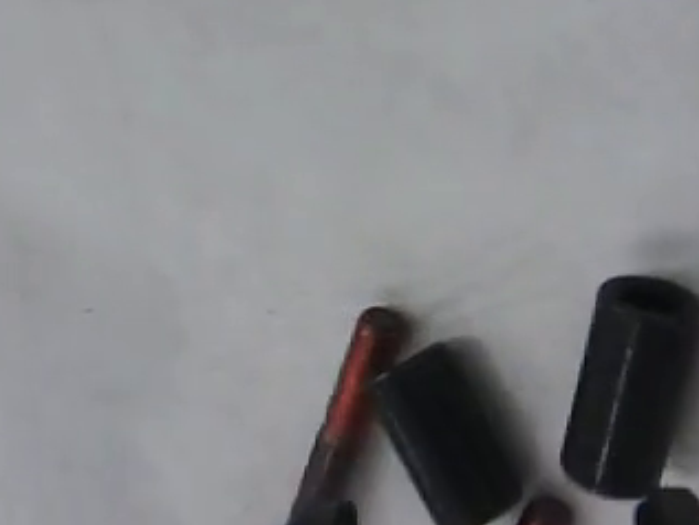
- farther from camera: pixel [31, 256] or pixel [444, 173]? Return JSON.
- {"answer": "pixel [31, 256]"}
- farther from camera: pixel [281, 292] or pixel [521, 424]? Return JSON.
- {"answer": "pixel [281, 292]"}
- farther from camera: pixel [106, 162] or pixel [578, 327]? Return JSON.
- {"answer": "pixel [106, 162]"}
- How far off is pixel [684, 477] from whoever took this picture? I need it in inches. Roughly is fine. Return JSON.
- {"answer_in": 7}
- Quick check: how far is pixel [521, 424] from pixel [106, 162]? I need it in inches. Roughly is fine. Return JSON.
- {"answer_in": 5}
